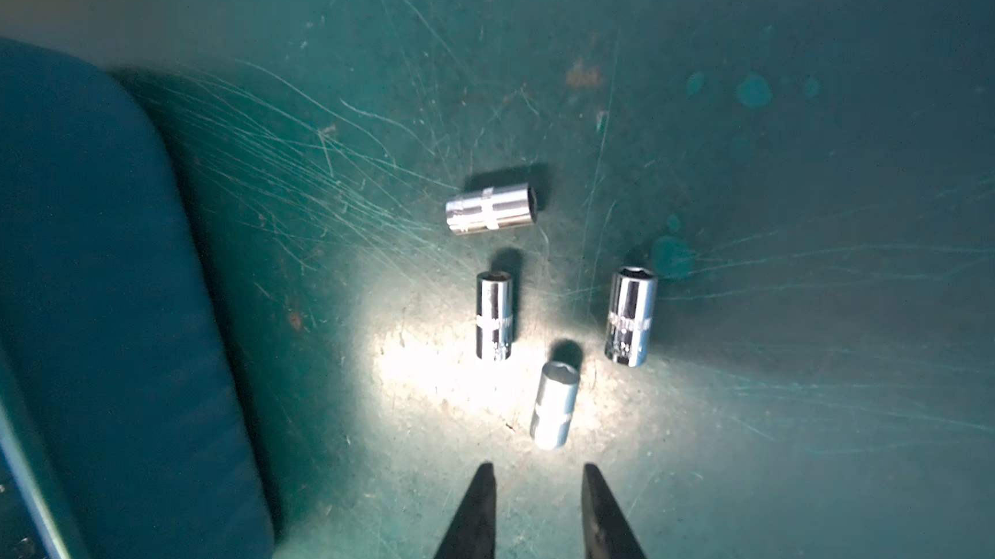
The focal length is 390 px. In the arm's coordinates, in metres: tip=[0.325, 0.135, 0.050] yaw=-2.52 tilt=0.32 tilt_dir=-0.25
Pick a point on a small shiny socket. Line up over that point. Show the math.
Small shiny socket: pixel (557, 388)
Going straight down, the gripper lands at: (549, 427)
Gap right in the image: about 0.002 m
Gap up in the image: about 0.013 m
Image right, in the arm's axes = (cos(yaw), sin(yaw)) = (cos(-2.52), sin(-2.52)) = (-0.813, -0.582)
Image up, in the arm's axes = (-sin(yaw), cos(yaw)) = (0.582, -0.813)
Move = gap right * image right + gap up * image up = 0.002 * (-0.813, -0.582) + 0.013 * (0.582, -0.813) = (0.006, -0.012) m
Goal = tip + move = (0.325, 0.135) + (0.006, -0.012) = (0.331, 0.123) m
Distance to move = sqrt(0.006^2 + (-0.012)^2) = 0.013 m
Lined up to begin with (within 0.02 m)? 0.013 < 0.02, so yes
